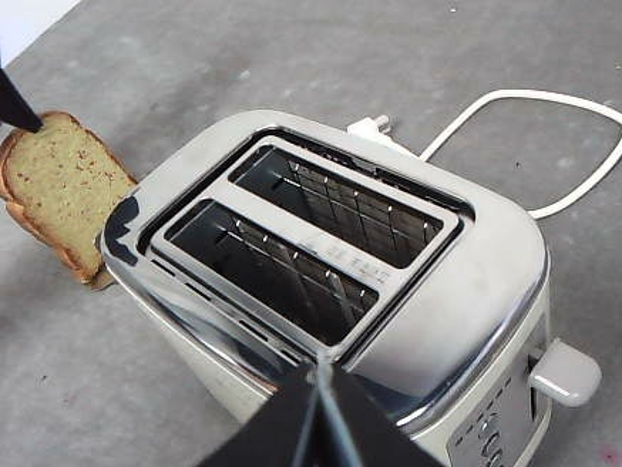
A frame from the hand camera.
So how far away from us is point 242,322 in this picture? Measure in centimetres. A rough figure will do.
31 centimeters

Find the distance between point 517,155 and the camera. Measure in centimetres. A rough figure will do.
59 centimeters

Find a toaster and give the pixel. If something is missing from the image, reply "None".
333,266

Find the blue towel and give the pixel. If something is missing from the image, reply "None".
None

